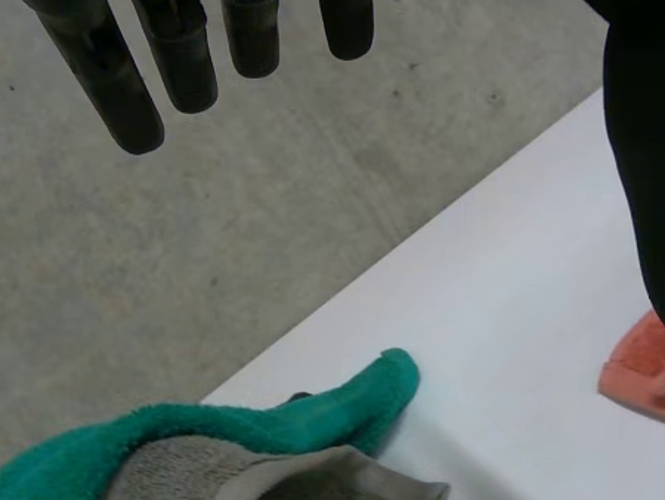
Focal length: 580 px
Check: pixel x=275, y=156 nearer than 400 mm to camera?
No
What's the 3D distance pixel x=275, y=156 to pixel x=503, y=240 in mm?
About 284 mm, straight-line.
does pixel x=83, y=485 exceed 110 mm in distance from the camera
Yes
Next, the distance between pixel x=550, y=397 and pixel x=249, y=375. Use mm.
Just about 406 mm.
